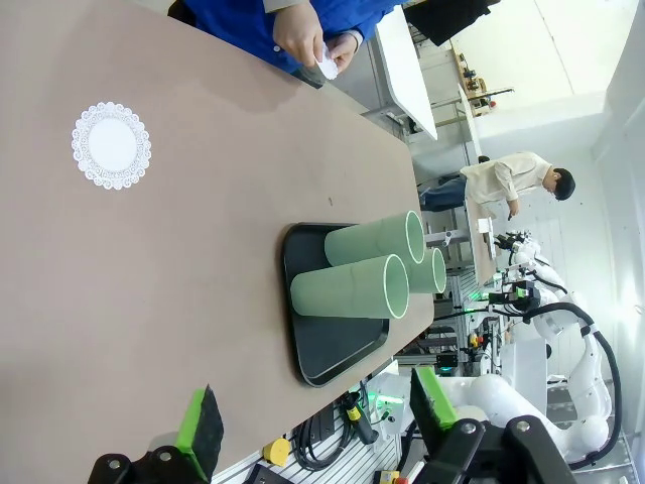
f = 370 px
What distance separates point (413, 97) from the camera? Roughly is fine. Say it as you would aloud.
one hundred forty-four centimetres
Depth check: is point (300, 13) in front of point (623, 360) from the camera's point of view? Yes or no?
yes
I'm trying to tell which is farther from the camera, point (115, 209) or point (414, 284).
point (414, 284)
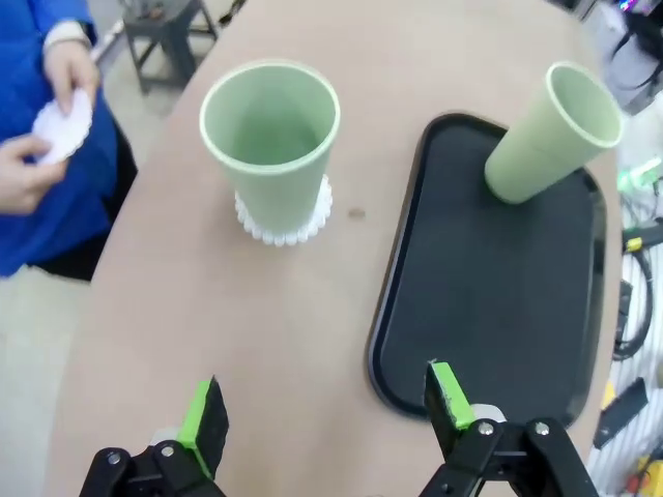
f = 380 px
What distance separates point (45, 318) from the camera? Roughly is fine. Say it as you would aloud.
one hundred twelve centimetres
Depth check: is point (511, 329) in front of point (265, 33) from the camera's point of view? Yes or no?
yes
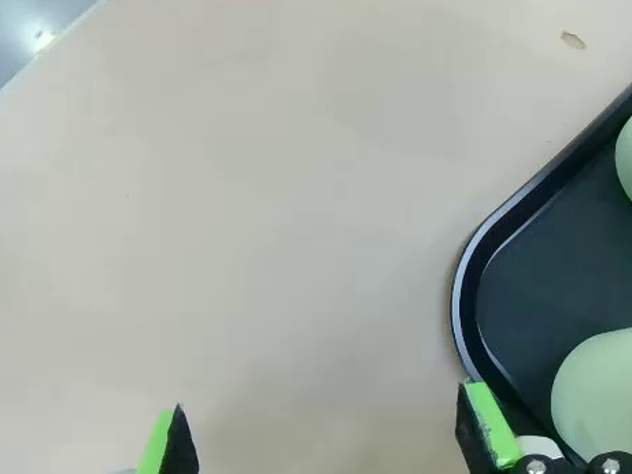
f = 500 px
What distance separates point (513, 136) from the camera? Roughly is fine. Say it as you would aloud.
twenty-five centimetres
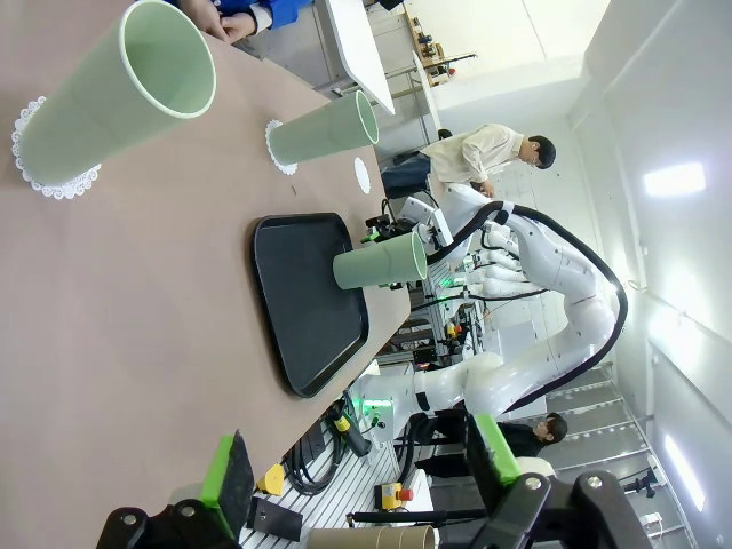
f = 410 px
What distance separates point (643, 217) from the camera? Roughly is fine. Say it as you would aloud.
two hundred ninety-one centimetres
